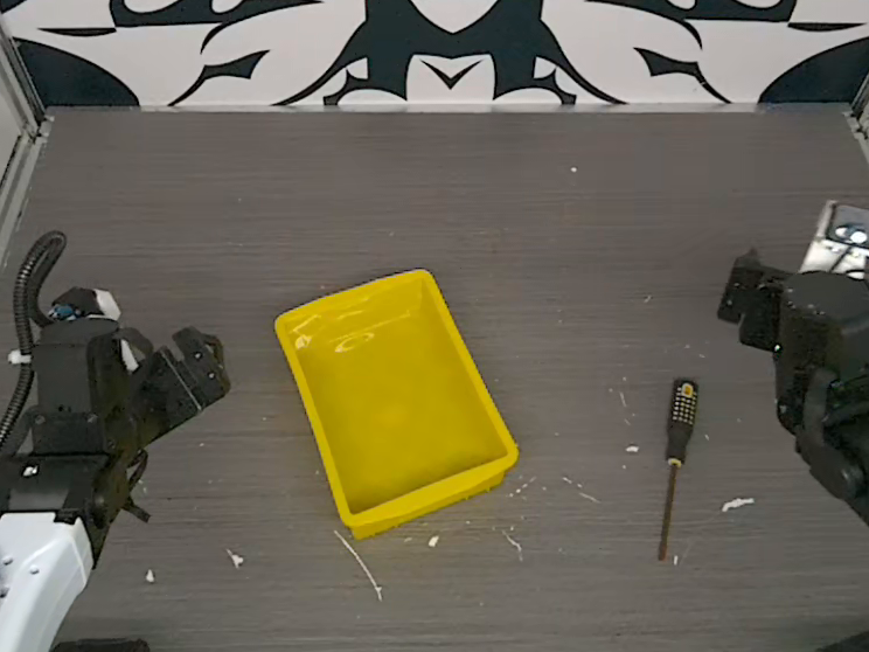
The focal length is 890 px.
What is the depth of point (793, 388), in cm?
64.5
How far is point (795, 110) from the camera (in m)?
1.257
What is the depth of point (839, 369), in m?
0.608
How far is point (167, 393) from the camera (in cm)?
75.3
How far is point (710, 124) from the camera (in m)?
1.255
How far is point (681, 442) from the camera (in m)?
0.916
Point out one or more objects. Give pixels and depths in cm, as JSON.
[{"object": "yellow plastic bin", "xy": [401, 418], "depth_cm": 95.5}]
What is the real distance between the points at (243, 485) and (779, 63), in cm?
89.4
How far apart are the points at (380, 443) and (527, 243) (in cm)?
31.3
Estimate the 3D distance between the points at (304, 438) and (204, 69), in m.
0.593
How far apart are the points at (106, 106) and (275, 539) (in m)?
0.681
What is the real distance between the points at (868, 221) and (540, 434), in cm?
41.1
